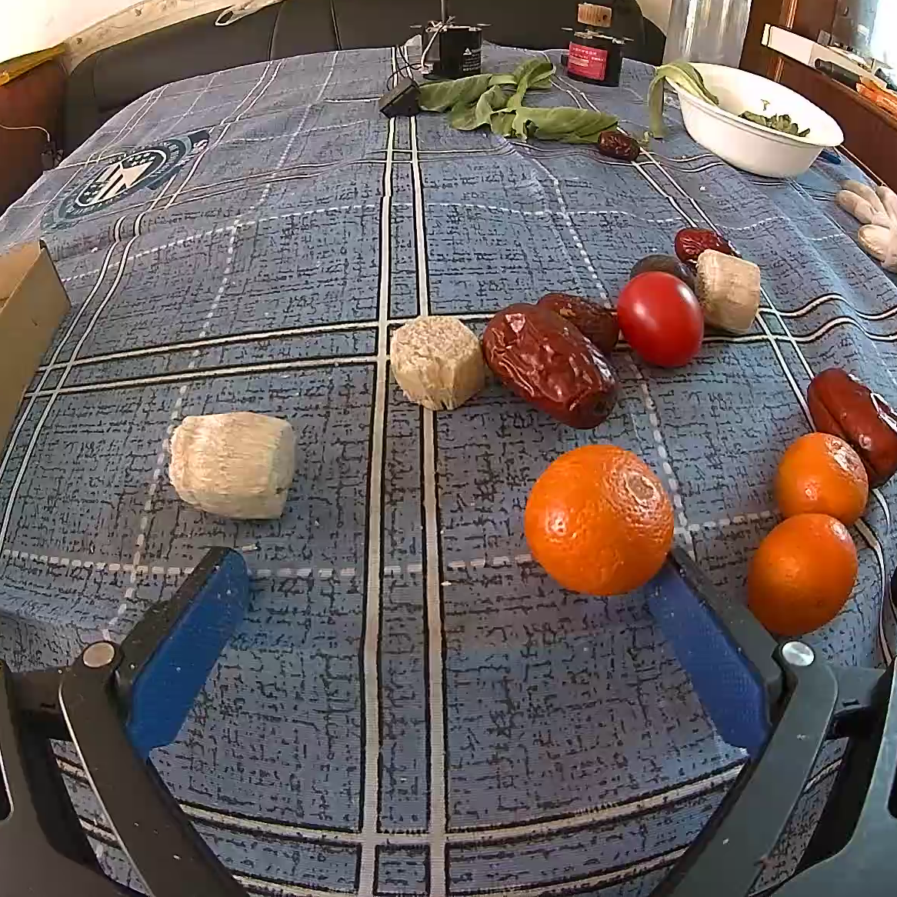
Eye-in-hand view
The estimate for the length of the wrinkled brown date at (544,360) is 4.2 cm.
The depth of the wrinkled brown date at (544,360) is 12.3 cm.
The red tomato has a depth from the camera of 13.7 cm.
